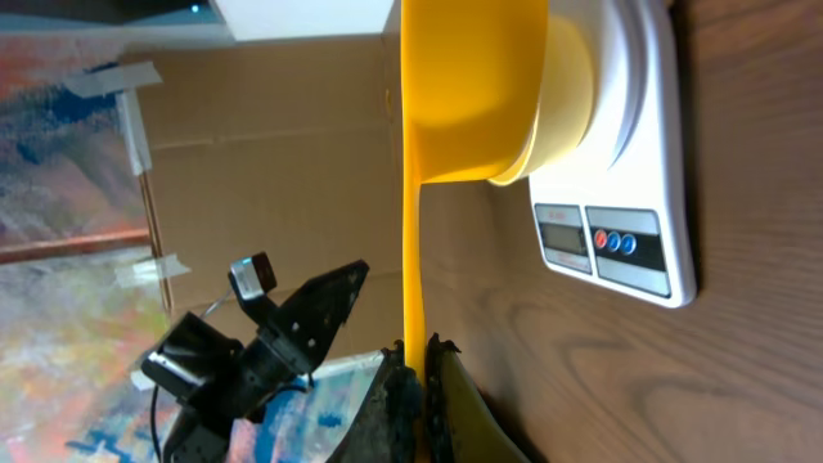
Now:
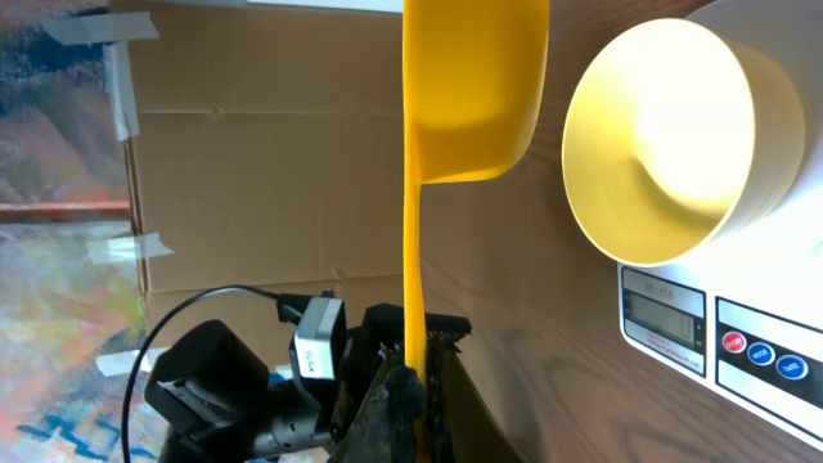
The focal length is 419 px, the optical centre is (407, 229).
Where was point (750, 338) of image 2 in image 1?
[607, 231]
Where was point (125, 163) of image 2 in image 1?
[142, 195]
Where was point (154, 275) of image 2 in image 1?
[176, 293]
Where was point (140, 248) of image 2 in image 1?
[161, 270]
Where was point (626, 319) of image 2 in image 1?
[545, 247]
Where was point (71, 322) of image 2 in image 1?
[106, 342]
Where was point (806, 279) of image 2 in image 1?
[621, 174]
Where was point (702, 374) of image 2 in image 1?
[590, 273]
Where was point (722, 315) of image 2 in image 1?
[590, 220]
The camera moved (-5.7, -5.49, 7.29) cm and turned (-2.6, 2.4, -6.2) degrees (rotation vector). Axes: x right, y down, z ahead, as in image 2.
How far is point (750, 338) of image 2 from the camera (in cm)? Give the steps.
Same point in image 1: (607, 231)
Lens distortion: small
With the camera's turn undone = (607, 231) rotated by (2.6, -2.4, 6.2) degrees = (585, 232)
Parallax in x = 585 - 750 = -165 px
Pixels from centre = 585 - 407 = 178 px
Depth = (focal length * move right - pixels from centre * move ahead) / parallax = (419 * (-5.7) - 178 * 7.29) / (-165) = (-2388.3 - 1297.62) / (-165) = -3685.92 / (-165) = 22.3 cm
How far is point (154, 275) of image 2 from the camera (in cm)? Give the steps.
Same point in image 1: (176, 293)
Lens distortion: small
With the camera's turn undone = (176, 293) rotated by (2.6, -2.4, 6.2) degrees = (149, 248)
Parallax in y = 248 - 275 = -27 px
Pixels from centre = 248 - 229 = 19 px
Depth = (focal length * move down - pixels from centre * move ahead) / parallax = (419 * (-5.49) - 19 * 7.29) / (-27) = (-2300.31 - 138.51) / (-27) = -2438.82 / (-27) = 90.3 cm
